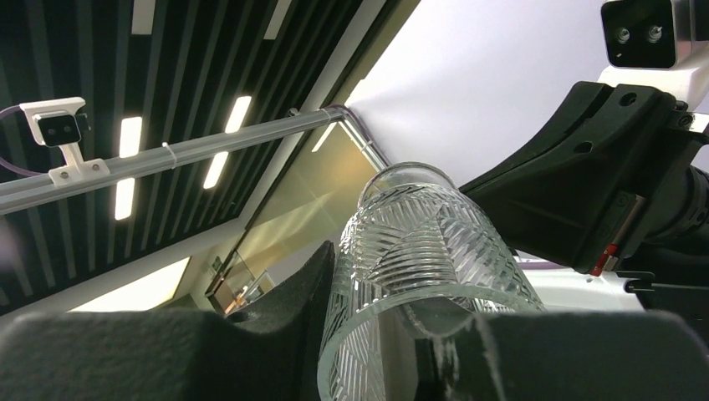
Between the surface at (203,167) and the surface at (231,338), the one lying at greater depth is the surface at (203,167).
The surface at (412,199) sits 0.13 metres from the camera.
Looking through the camera, the surface at (279,97) is about 2.83 metres away.
The surface at (210,237) has a depth from the camera of 4.18 metres.
The surface at (132,184) is at a depth of 2.70 metres.
Measured point to point, the surface at (279,97) and the surface at (231,338) are 2.98 metres apart.
